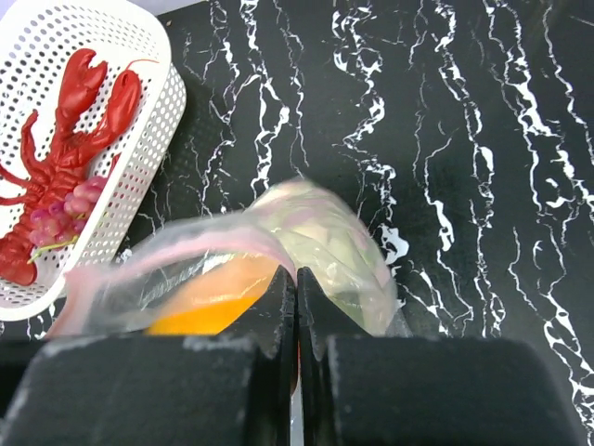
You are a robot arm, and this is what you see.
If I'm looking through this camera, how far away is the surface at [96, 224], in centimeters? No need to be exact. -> The surface at [96, 224] sits 36 centimetres from the camera.
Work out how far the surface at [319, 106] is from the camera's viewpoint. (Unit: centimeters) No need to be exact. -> In this image, the depth of the surface at [319, 106] is roughly 42 centimetres.
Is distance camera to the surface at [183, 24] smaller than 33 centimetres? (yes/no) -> No.
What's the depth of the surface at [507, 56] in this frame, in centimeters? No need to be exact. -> The scene depth at the surface at [507, 56] is 38 centimetres.
